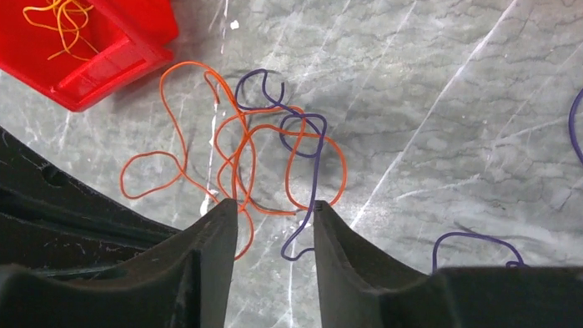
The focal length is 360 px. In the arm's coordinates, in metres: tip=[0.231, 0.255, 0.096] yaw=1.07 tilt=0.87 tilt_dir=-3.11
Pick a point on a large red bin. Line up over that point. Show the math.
Large red bin: pixel (132, 26)
Where the gripper would land: (350, 173)
Error right in the image: about -0.124 m
Error up in the image: about 0.089 m
Image right, in the arm's axes = (cos(yaw), sin(yaw)) = (cos(1.07), sin(1.07)) = (0.480, 0.877)
Image up, in the arm's axes = (-sin(yaw), cos(yaw)) = (-0.877, 0.480)
Move = error right * image right + error up * image up = -0.124 * (0.480, 0.877) + 0.089 * (-0.877, 0.480) = (-0.138, -0.066) m
Target = tip + move = (0.231, 0.255) + (-0.138, -0.066) = (0.093, 0.189) m
Distance to move = sqrt((-0.138)^2 + (-0.066)^2) = 0.153 m
Already lined up (within 0.02 m)? 0.153 >= 0.02, so no
